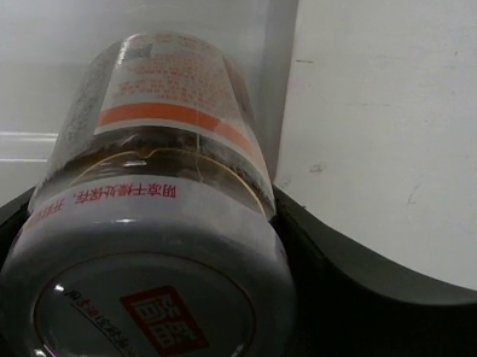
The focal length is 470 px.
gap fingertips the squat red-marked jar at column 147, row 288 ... 66mm
